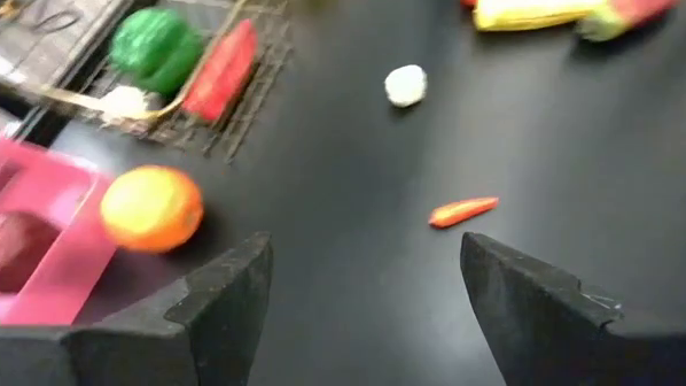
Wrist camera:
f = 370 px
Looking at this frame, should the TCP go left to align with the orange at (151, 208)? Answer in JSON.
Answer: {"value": true}
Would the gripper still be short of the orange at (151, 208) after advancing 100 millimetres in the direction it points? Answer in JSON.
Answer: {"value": true}
